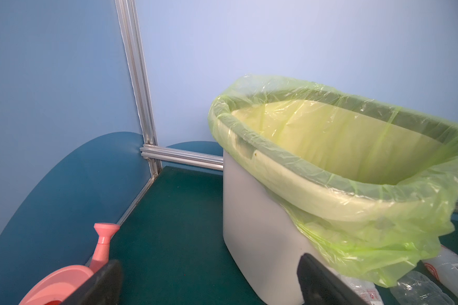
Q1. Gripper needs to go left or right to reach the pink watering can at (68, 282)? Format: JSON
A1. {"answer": "left"}

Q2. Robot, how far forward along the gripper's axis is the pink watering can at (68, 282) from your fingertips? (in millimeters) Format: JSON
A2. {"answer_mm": 86}

